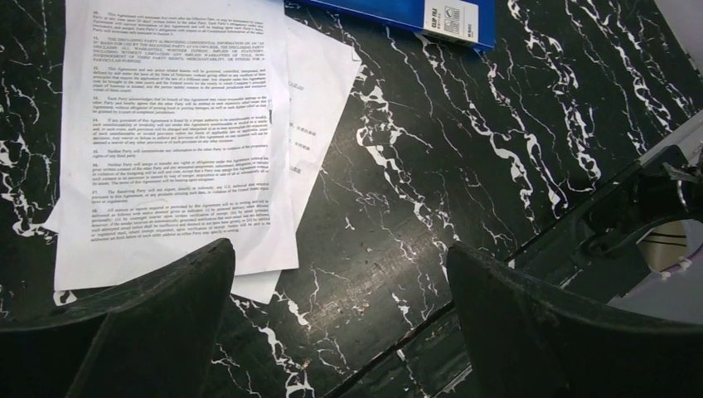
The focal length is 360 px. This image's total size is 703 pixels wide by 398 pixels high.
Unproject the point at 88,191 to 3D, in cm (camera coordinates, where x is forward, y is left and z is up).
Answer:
(32.2, 23.3, 1.0)

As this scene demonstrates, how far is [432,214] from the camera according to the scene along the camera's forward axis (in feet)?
1.325

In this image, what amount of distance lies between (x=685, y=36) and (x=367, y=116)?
54.4 centimetres

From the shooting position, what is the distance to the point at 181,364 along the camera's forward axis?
0.333 ft

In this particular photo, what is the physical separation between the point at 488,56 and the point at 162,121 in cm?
39.1

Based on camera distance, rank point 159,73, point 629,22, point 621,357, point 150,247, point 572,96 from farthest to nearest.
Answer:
point 629,22, point 572,96, point 159,73, point 150,247, point 621,357

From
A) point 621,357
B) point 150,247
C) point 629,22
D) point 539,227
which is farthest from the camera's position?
point 629,22

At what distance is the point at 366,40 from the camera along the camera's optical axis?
0.414m

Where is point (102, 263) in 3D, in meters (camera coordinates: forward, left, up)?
(0.315, 0.216, -0.054)

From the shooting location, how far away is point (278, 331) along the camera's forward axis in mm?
348

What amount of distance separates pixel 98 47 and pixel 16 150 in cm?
11.9

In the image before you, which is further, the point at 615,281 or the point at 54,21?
the point at 615,281

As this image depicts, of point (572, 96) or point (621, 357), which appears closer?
point (621, 357)

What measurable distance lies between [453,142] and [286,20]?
0.234m

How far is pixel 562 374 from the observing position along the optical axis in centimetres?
7.0

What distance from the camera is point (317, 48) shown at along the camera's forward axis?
1.303ft

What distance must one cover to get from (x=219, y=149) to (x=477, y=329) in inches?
12.06

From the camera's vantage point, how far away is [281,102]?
0.370 metres

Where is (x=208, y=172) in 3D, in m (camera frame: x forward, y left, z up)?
(0.349, 0.133, 0.029)

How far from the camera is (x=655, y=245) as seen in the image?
477 millimetres

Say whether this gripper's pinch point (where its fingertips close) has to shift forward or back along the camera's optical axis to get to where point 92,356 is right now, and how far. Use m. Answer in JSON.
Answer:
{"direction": "back", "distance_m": 0.083}

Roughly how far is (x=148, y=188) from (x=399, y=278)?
0.266 meters

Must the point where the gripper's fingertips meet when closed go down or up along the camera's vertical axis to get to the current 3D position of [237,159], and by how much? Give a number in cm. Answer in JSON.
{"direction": "up", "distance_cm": 6.0}

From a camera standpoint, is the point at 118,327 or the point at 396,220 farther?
the point at 396,220

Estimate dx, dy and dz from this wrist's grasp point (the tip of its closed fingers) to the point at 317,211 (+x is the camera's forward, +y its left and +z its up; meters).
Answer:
(0.224, 0.027, 0.008)

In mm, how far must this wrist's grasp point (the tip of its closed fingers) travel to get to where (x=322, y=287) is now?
226

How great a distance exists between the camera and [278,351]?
0.345 metres
